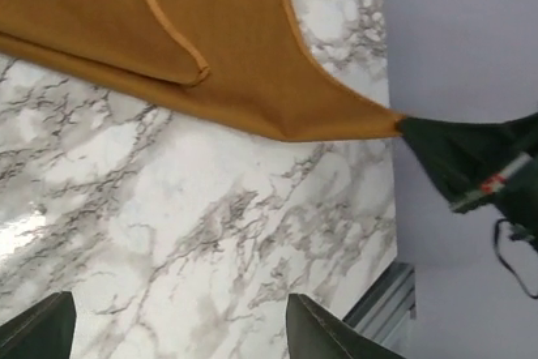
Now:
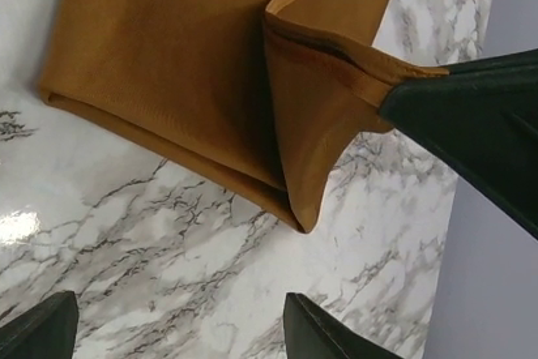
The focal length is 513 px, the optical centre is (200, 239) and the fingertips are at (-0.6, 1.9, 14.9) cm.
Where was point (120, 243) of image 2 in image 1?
out of view
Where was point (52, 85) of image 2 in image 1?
out of view
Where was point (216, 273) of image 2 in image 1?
[110, 173]
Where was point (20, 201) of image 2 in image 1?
out of view
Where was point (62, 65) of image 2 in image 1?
out of view
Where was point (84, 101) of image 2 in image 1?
out of view
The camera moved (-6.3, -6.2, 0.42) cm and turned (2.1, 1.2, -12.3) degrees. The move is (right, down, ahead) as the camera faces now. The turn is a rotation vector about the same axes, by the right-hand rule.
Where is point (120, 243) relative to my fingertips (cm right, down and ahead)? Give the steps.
Match in image 1: out of view, so can't triangulate
Depth by eye ~ 25.2 cm
Right of the camera = (x - centre x) * depth / focal length = (120 - 200) * 25.2 / 513 = -3.9 cm
Down from the camera = (y - centre y) * depth / focal length = (243 - 239) * 25.2 / 513 = 0.2 cm
Offset = (right, down, depth) - fingertips = (-3.9, 0.2, 25.2) - (-0.6, 1.9, 14.9) = (-3.3, -1.7, 10.3) cm
Is that point where the fingertips would close? no
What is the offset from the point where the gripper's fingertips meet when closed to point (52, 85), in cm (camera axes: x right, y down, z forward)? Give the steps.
Match in image 1: out of view, so can't triangulate
Depth by eye ~ 18.5 cm
Right of the camera = (x - centre x) * depth / focal length = (52 - 200) * 18.5 / 513 = -5.3 cm
Down from the camera = (y - centre y) * depth / focal length = (85 - 239) * 18.5 / 513 = -5.6 cm
Offset = (right, down, depth) - fingertips = (-5.3, -5.6, 18.5) - (-0.6, 1.9, 14.9) = (-4.7, -7.5, 3.6) cm
Is that point where the fingertips would close? no
